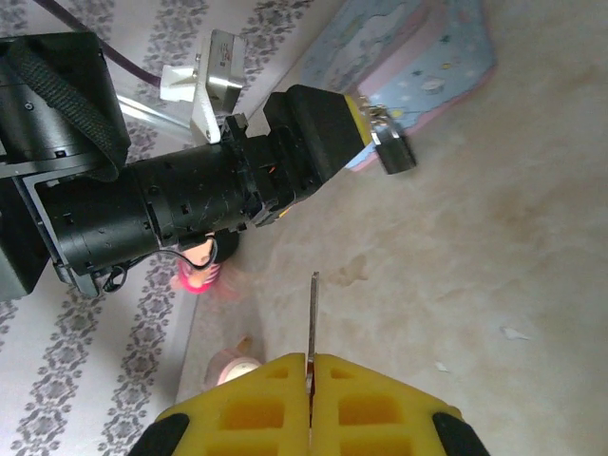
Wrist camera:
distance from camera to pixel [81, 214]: 0.194 metres
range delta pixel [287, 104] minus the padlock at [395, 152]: -0.088 metres
